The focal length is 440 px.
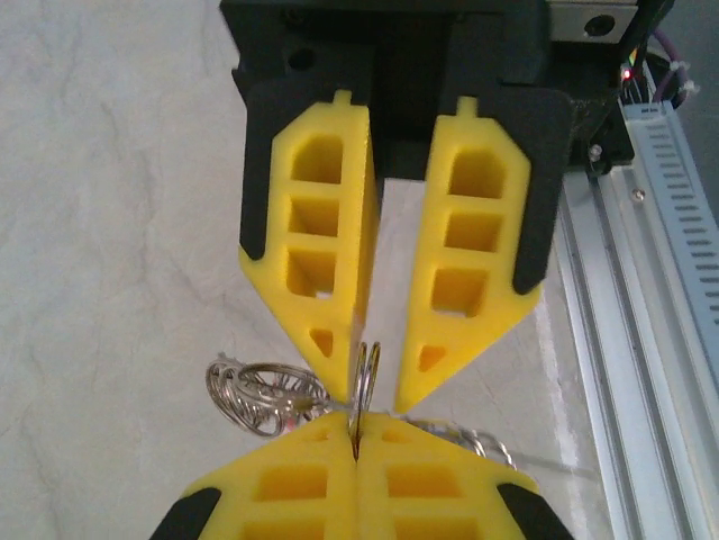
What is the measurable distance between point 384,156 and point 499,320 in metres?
0.068

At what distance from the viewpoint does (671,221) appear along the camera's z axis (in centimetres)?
36.2

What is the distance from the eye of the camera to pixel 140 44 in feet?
1.753

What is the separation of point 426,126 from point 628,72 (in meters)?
0.427

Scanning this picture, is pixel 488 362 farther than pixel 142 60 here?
No

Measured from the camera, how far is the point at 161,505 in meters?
0.315

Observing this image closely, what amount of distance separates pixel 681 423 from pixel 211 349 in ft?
1.143

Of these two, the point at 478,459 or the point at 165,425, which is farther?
the point at 165,425

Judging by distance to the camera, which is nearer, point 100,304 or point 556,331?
point 556,331

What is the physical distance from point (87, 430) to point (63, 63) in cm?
45.0

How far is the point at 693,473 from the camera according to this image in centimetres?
28.7

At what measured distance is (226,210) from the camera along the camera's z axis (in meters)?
0.416

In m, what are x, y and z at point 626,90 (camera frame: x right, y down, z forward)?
(0.265, -0.175, 0.423)

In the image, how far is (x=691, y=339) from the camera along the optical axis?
1.055 feet

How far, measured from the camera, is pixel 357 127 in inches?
3.56

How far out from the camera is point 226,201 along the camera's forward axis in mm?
420

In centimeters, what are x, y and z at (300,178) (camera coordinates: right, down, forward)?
(-1.1, -2.0, 9.6)

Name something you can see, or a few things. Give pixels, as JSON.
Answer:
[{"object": "keyring", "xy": [367, 372]}]
